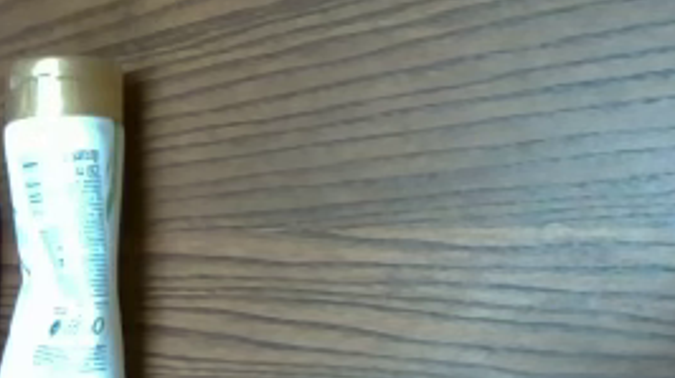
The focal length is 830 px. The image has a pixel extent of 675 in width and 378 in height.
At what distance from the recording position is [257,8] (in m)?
0.356

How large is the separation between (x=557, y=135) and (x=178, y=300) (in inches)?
6.72

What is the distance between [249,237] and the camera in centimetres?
34.6

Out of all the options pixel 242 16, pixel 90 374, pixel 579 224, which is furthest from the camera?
pixel 242 16

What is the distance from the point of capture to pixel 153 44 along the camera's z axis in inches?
14.73

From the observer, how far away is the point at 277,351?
33.7 cm

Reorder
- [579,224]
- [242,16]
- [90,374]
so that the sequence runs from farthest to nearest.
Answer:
[242,16], [90,374], [579,224]

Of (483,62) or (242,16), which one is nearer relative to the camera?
(483,62)

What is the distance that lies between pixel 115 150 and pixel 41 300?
6.7cm

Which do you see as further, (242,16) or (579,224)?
(242,16)

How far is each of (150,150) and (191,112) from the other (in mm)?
26

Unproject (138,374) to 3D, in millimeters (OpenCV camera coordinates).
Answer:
(-84, 77, 360)

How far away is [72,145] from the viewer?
32.8 centimetres

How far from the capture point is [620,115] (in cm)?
29.6

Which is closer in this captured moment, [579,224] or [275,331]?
[579,224]

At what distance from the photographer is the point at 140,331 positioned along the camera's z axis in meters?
0.361

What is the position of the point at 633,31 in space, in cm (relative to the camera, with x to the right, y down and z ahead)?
(11.0, -5.8, 29.6)

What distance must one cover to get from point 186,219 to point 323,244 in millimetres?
65

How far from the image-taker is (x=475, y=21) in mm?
319

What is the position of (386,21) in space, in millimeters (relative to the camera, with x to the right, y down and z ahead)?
(21, -69, 333)

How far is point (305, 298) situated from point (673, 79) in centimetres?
16.3

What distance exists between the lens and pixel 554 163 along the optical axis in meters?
0.303

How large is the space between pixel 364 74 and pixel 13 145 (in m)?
0.145
